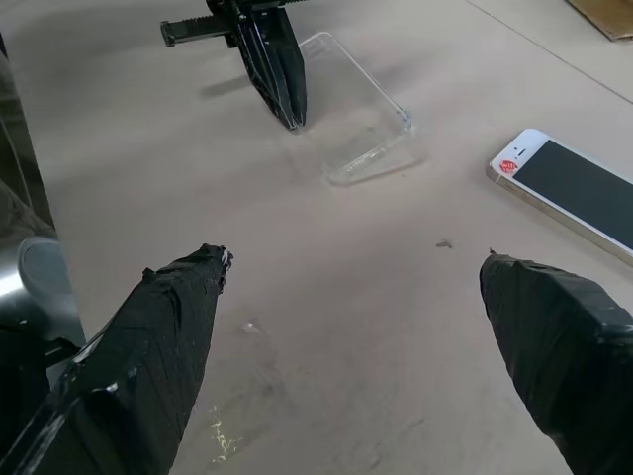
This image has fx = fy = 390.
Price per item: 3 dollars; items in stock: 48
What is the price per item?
The price per item is 3 dollars.
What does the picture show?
It shows black-wrapped gripper fingers over a pale surface with a smartphone and a clear plastic case on it.
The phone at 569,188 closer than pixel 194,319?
No
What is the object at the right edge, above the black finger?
It is a white smartphone with a dark screen.
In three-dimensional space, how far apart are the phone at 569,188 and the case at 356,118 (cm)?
13.7 centimeters
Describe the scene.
A pale, slightly marked surface holds a white smartphone with a dark screen and a clear plastic case. Two gripper fingers wrapped in black material reach in from the bottom corners. Another black, wrapped gripper-like part comes in from the top, near the clear case.
